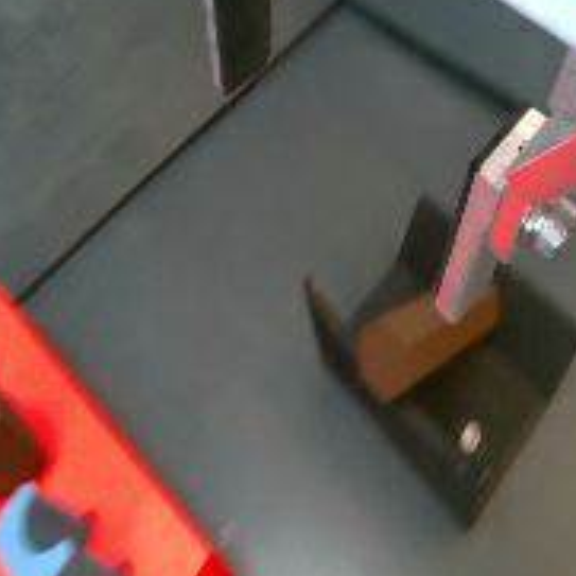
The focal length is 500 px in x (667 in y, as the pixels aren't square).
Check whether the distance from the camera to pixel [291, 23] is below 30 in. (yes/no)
Yes
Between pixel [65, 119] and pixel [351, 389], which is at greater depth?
It would be pixel [65, 119].
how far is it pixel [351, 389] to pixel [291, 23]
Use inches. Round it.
About 11 in apart.
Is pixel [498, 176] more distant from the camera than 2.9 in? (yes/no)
Yes
